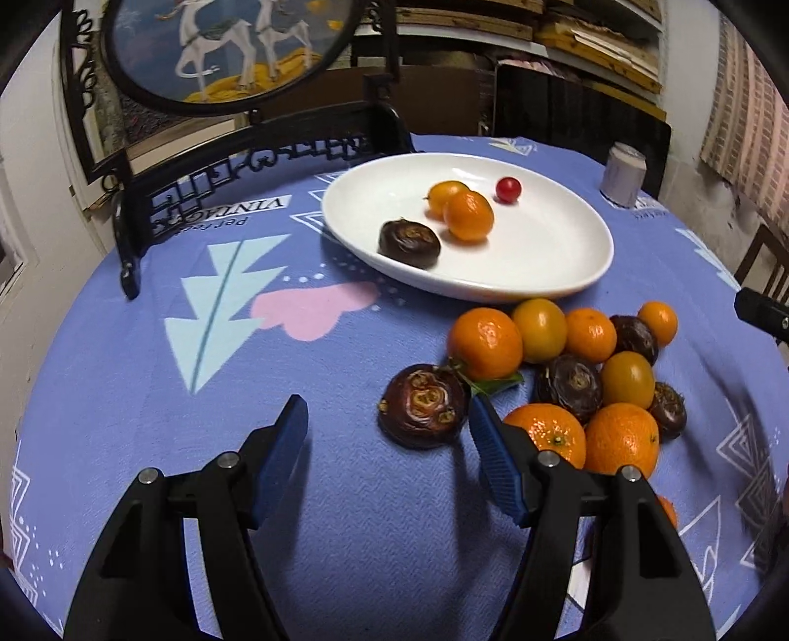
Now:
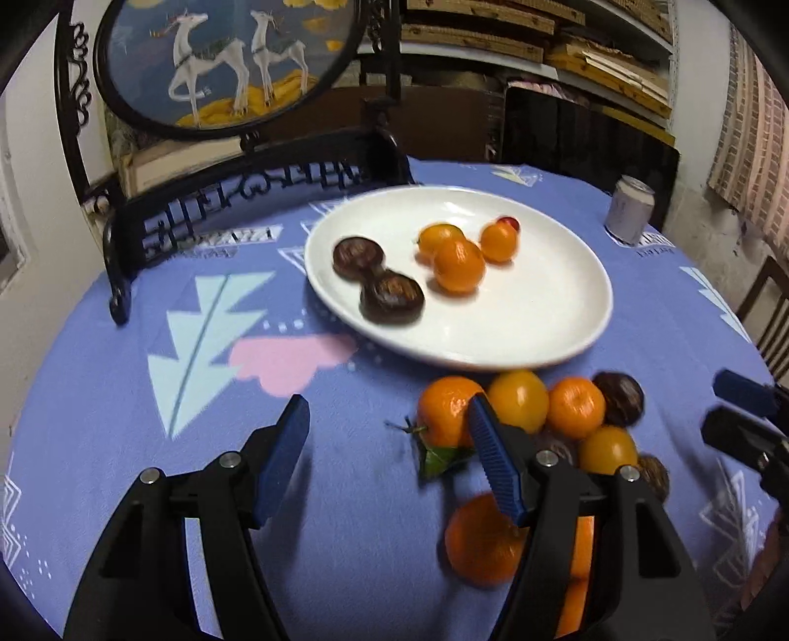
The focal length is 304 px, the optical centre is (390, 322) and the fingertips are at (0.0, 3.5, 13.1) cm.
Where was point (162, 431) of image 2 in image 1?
[184, 388]
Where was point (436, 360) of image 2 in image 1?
[460, 292]
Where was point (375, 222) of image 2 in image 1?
[384, 184]
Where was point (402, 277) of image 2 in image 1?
[418, 225]
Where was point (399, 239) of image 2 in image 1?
[408, 198]
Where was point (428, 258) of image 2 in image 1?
[439, 212]
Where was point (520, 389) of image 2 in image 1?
[541, 314]
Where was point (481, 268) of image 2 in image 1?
[490, 218]
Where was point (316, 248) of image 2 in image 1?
[331, 206]
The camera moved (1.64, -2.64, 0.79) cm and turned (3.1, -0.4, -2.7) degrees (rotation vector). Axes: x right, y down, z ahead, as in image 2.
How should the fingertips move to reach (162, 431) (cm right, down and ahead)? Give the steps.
In image 1: (184, 388)
Lens distortion: too large to triangulate
Depth ~ 14.4 cm
Right of the camera ~ -14.6 cm
Down from the camera ~ 7.0 cm
From the fingertips = (right, down, depth) - fingertips = (-14.6, 7.0, 14.4) - (0.0, 3.5, 13.1) = (-14.6, 3.5, 1.3) cm
Is that point where the fingertips would close? no
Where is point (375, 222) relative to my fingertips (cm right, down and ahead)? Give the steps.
In image 1: (384, 184)
Lens distortion: too large to triangulate
Depth ~ 29.3 cm
Right of the camera ~ -1.5 cm
Down from the camera ~ -10.0 cm
From the fingertips = (right, down, depth) - fingertips = (-1.5, -10.0, 29.3) - (0.0, 3.5, 13.1) = (-1.5, -13.5, 16.2) cm
Is that point where the fingertips would close? no
